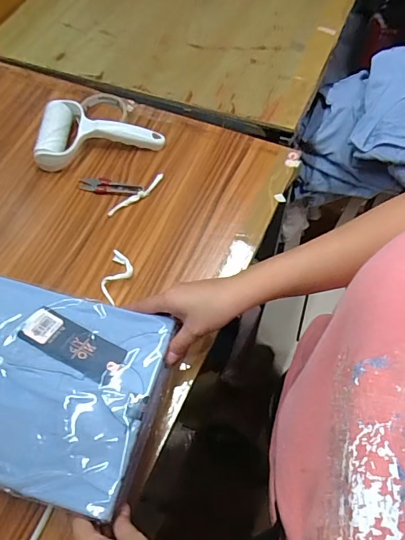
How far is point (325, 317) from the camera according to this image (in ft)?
1.890

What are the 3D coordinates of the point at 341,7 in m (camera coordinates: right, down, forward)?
(0.267, -0.495, 0.873)

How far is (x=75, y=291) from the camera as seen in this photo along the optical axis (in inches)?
22.49

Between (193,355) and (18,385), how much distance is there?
0.201 metres

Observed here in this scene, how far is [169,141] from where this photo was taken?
699mm

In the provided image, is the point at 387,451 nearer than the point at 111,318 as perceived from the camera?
Yes

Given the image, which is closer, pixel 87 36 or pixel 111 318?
pixel 111 318

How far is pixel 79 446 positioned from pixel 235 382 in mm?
897

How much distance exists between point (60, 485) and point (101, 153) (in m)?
0.490

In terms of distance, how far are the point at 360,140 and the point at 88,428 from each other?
27.27 inches

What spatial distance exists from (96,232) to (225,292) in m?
0.275

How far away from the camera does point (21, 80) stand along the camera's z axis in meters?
0.789

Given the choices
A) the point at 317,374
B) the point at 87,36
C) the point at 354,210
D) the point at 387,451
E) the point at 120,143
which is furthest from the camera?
the point at 354,210

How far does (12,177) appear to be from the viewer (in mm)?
693

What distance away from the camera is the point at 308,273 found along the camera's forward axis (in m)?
0.416

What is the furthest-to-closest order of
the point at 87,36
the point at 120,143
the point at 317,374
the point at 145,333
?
1. the point at 87,36
2. the point at 120,143
3. the point at 145,333
4. the point at 317,374

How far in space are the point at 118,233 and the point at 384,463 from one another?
48.7cm

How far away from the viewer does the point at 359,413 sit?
0.713 feet

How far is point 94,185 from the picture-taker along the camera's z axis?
2.148 ft

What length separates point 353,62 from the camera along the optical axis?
1.816 metres

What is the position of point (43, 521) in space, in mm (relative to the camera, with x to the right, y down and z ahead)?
(-165, 262, 413)

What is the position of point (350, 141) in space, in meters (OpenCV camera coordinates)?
(0.276, -0.236, 0.822)

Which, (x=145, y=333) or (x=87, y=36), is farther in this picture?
(x=87, y=36)
